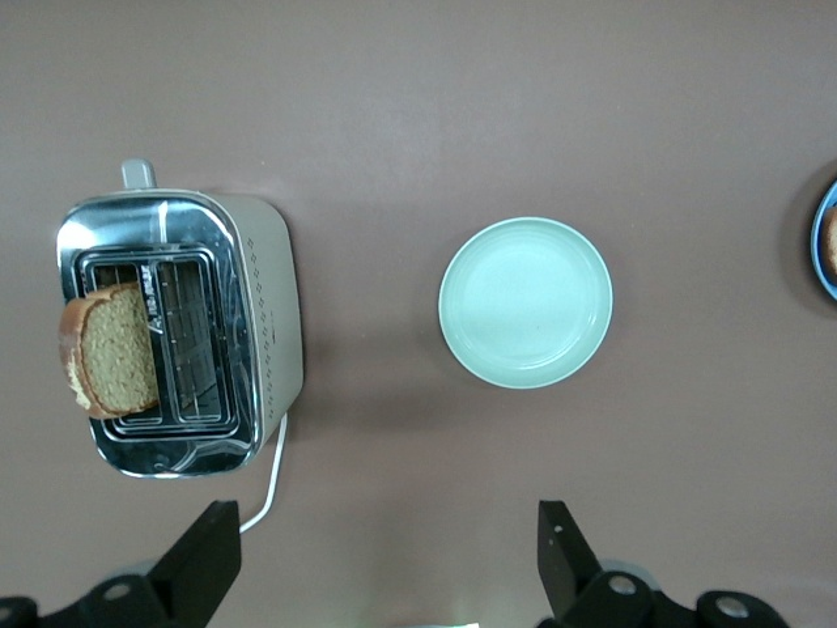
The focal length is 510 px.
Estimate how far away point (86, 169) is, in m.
0.571
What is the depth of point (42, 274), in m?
0.595
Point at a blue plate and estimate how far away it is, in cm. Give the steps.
Location: (527, 291)
Opposite edges: (463, 365), (588, 240)
Size in pixels = sqrt((588 - 463)^2 + (365 - 240)^2) = 177 px
Physical size: about 20.1 cm
Depth = focal length * physical size / size in pixels = 510 * 20.1 / 177 = 57.9 cm
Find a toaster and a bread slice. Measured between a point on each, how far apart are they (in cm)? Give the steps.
Toaster: at (207, 258), depth: about 41.0 cm
Bread slice: at (102, 330), depth: about 39.5 cm
Gap in the image plane: about 9.6 cm
Depth gap = 41.0 - 39.5 = 1.5 cm
Straight-line distance = sqrt(gap in the image plane^2 + depth gap^2) = sqrt(9.6^2 + 1.5^2) = 9.7 cm
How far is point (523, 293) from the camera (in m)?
0.595
